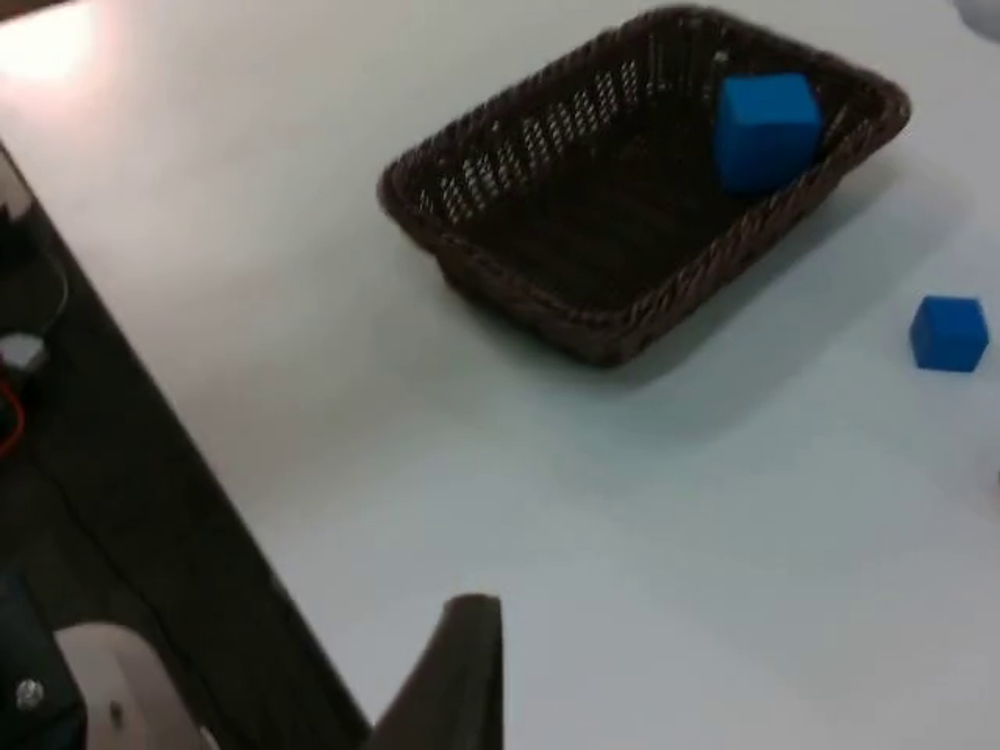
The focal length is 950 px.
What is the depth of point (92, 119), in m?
0.720
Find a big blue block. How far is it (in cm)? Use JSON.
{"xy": [769, 124], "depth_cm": 56.3}
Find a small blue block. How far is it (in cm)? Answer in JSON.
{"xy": [949, 335], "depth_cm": 49.6}
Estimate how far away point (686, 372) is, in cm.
52.4
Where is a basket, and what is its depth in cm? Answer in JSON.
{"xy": [571, 207], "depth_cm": 60.8}
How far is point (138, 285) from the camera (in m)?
0.591
